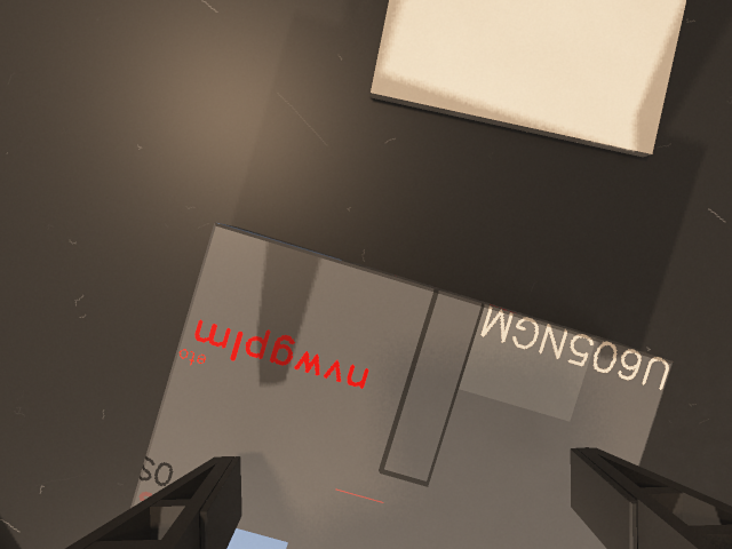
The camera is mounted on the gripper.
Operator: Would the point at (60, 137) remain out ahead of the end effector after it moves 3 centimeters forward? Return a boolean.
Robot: True
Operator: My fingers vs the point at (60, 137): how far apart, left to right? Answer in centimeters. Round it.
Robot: left 10
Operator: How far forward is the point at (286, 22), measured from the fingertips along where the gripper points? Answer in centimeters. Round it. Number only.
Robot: 4
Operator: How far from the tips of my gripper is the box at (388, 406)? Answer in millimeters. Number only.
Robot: 20
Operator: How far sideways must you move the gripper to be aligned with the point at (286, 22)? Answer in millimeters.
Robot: left 33
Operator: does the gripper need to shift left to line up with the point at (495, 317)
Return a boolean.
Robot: False
